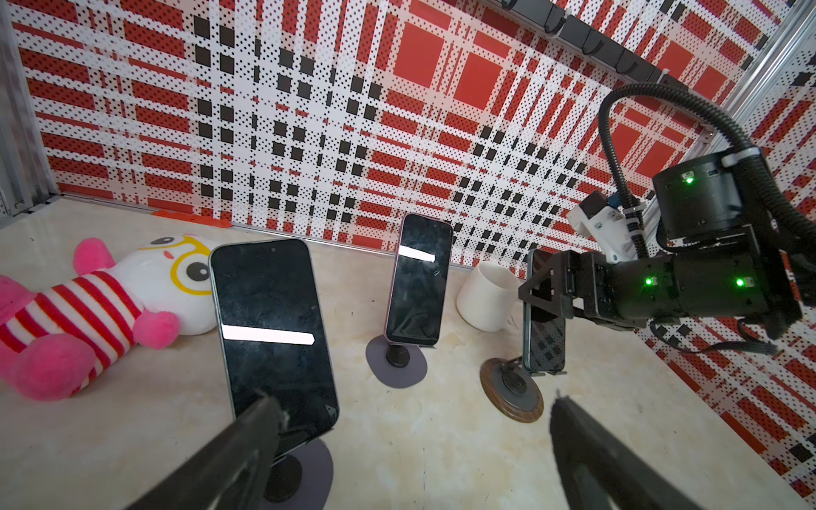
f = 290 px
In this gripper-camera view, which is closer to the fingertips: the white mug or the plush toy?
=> The plush toy.
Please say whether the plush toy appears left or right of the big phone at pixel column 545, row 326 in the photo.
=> Left.
